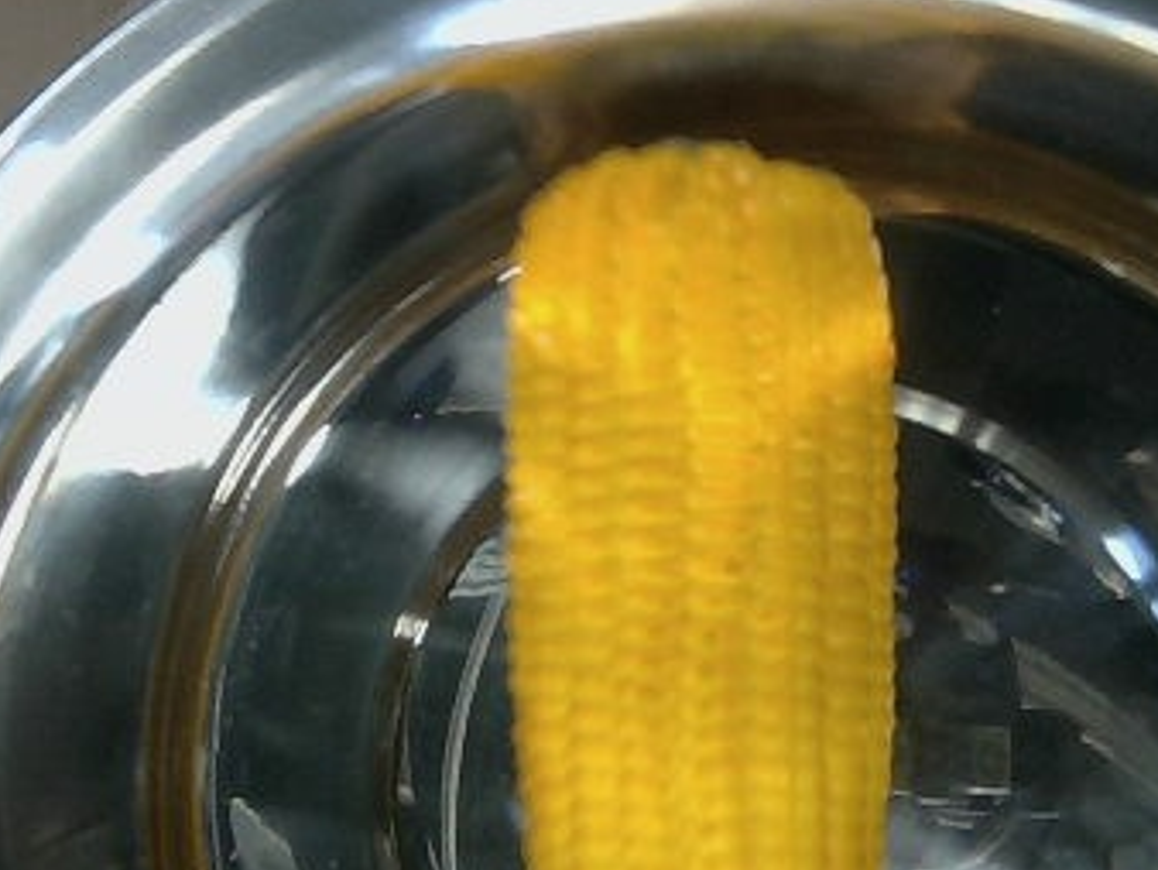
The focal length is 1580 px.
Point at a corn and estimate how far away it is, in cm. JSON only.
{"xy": [700, 419], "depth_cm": 16.5}
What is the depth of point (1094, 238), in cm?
20.8
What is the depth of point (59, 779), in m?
0.226
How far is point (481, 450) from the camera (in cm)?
25.9
